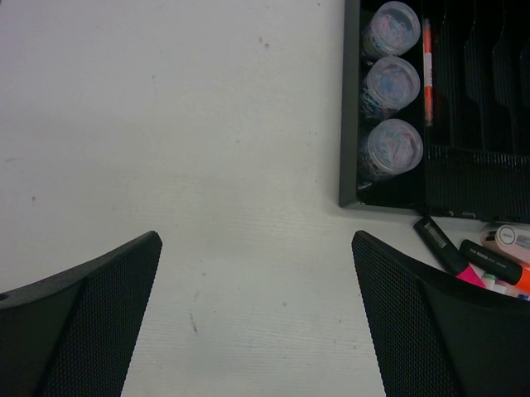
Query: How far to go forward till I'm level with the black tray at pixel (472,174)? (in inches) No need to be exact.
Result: Around 8 in.
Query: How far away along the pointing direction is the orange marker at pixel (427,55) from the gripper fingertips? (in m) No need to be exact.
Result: Around 0.34 m.
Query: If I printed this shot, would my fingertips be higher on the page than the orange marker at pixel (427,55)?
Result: No.
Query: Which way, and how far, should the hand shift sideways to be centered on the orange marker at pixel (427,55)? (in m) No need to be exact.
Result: Right 0.22 m.
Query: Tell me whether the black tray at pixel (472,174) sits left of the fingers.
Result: No.
